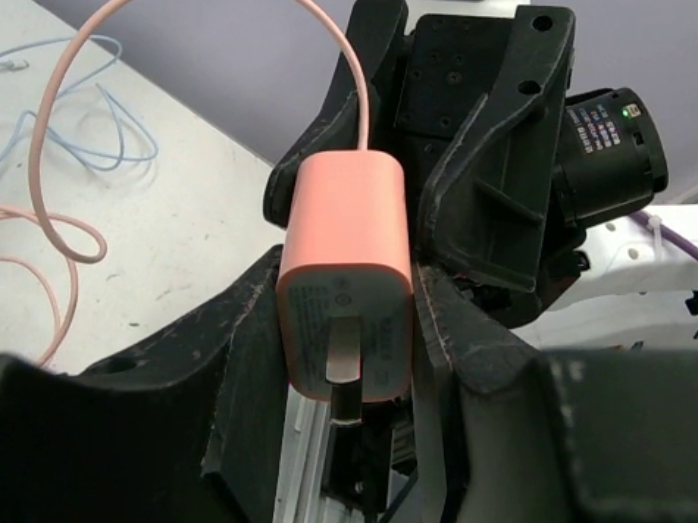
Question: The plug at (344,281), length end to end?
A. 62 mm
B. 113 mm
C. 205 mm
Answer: A.

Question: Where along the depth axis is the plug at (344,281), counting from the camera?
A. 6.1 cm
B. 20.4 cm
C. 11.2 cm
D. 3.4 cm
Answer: C.

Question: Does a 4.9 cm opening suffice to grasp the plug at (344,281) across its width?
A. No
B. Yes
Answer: B.

